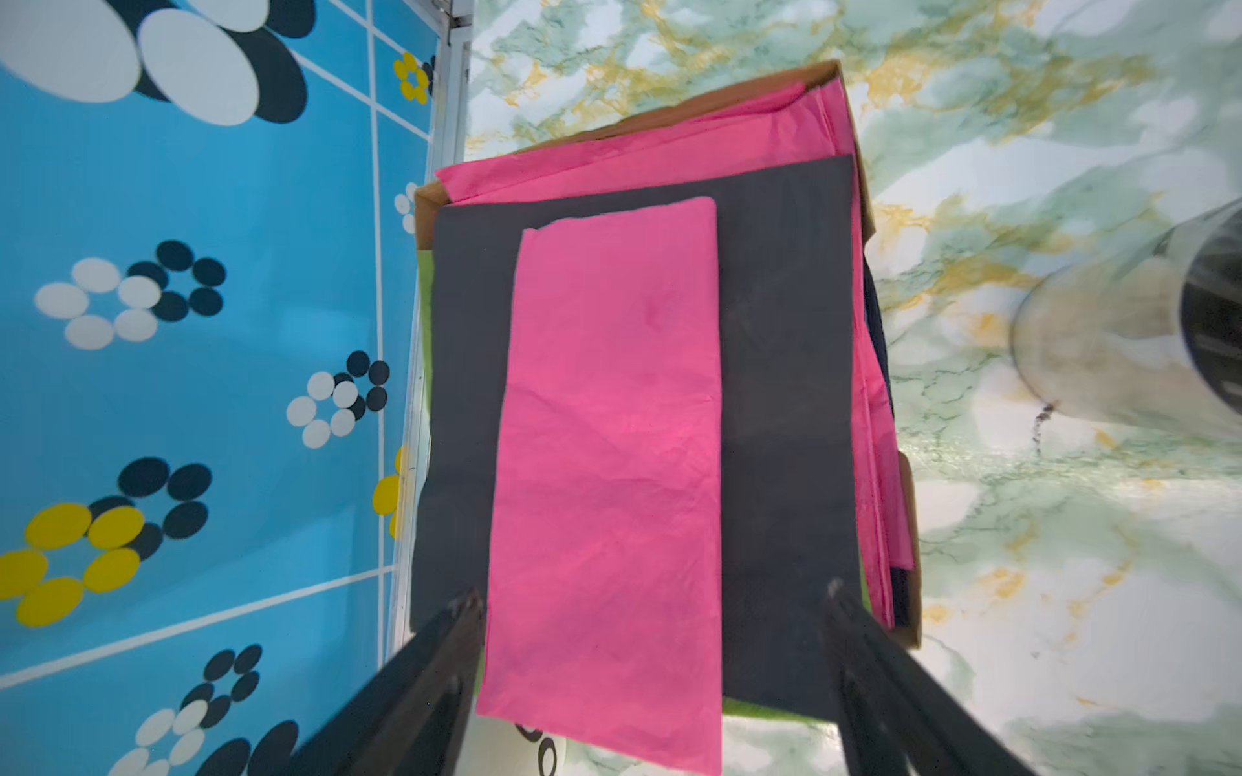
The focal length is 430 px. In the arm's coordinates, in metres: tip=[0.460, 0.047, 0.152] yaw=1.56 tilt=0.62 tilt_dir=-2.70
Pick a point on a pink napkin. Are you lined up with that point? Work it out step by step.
Pink napkin: pixel (605, 515)
Where the gripper would land if lowered vertically: (706, 509)
Gap right in the image ≈ -0.044 m
Gap up in the image ≈ -0.004 m
Image right, in the arm's axes = (cos(yaw), sin(yaw)) = (cos(1.56), sin(1.56)) = (0.011, 1.000)
Image up, in the arm's axes = (-sin(yaw), cos(yaw)) = (-1.000, 0.011)
Move = gap right * image right + gap up * image up = -0.044 * (0.011, 1.000) + (-0.004) * (-1.000, 0.011) = (0.004, -0.044) m
New position = tip + move = (0.460, 0.047) + (0.004, -0.044) = (0.464, 0.003) m
Length of the move = sqrt(0.004^2 + (-0.044)^2) = 0.044 m
Lined up (within 0.02 m)? 0.044 >= 0.02, so no
